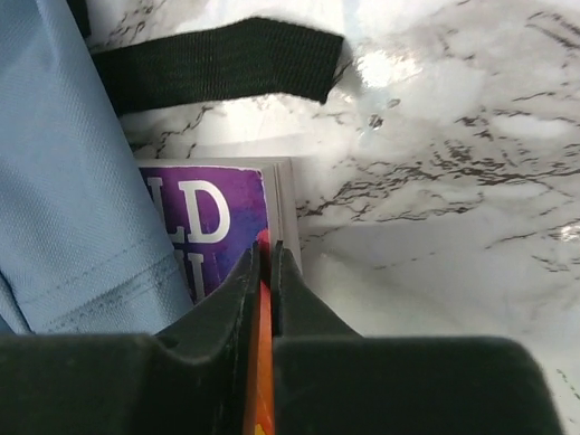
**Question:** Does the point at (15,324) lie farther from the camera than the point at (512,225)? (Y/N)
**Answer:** Y

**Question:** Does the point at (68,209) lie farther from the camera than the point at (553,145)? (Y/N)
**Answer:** Y

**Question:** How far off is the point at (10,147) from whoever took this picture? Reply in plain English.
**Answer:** 6.0in from the camera.

